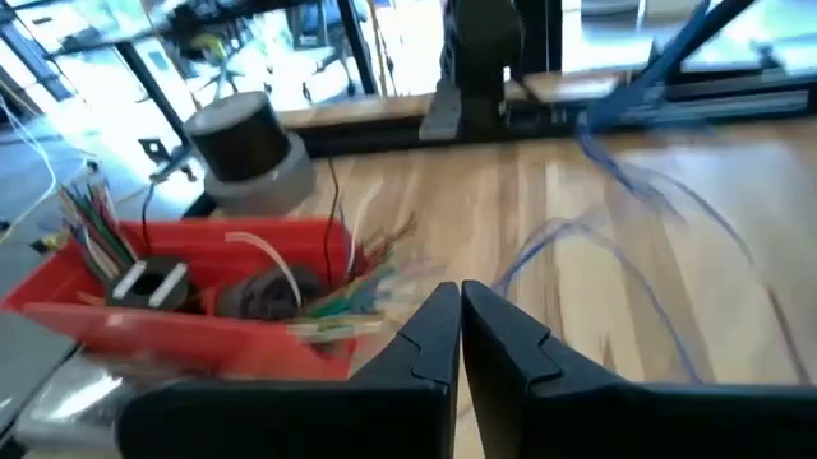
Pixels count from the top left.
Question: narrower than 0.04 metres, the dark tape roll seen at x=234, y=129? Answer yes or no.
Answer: No.

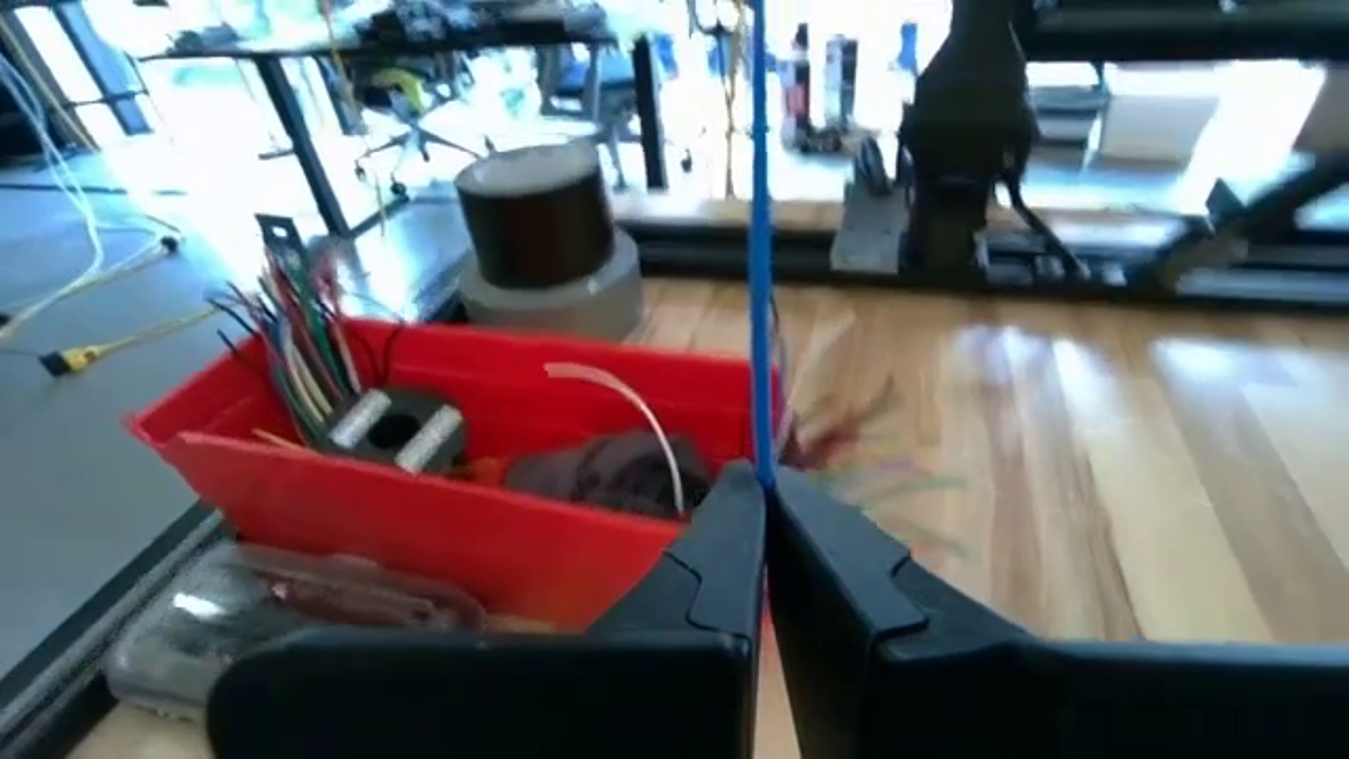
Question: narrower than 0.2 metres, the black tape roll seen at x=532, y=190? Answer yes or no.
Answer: Yes.

